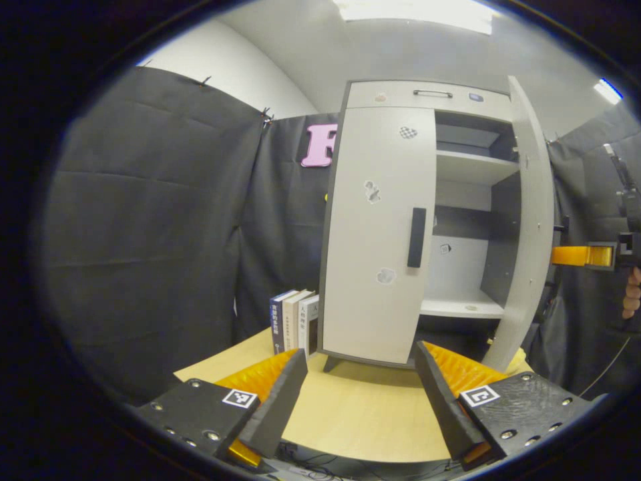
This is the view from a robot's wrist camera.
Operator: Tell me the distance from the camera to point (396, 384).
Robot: About 0.555 metres.
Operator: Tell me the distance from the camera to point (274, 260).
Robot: About 1.285 metres.
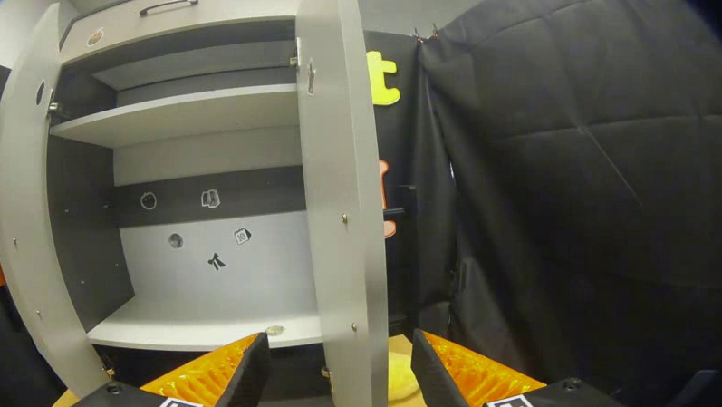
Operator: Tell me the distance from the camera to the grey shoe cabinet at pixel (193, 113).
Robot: About 0.421 metres.
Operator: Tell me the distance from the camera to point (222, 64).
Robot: About 0.542 metres.
